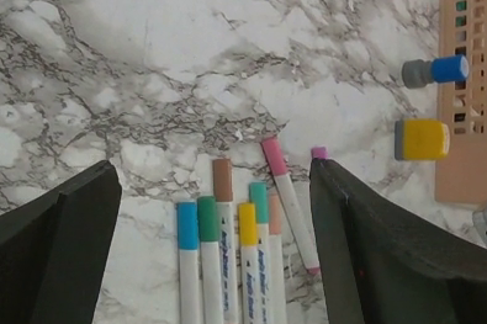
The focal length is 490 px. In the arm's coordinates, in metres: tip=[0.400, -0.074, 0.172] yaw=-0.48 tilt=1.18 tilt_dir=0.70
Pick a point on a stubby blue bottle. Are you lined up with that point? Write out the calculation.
Stubby blue bottle: pixel (435, 70)
Going straight down, the gripper lands at: (28, 176)
Gap right in the image: about 0.404 m
Gap up in the image: about 0.114 m
Image right, in the arm's axes = (cos(yaw), sin(yaw)) = (cos(-0.48), sin(-0.48)) = (0.887, -0.462)
Image up, in the arm's axes = (-sin(yaw), cos(yaw)) = (0.462, 0.887)
Move = gap right * image right + gap up * image up = 0.404 * (0.887, -0.462) + 0.114 * (0.462, 0.887) = (0.411, -0.086) m
Target = tip + move = (0.400, -0.074) + (0.411, -0.086) = (0.811, -0.160) m
Distance to move = sqrt(0.411^2 + (-0.086)^2) = 0.420 m
Lined up (within 0.02 m)? 0.420 >= 0.02, so no
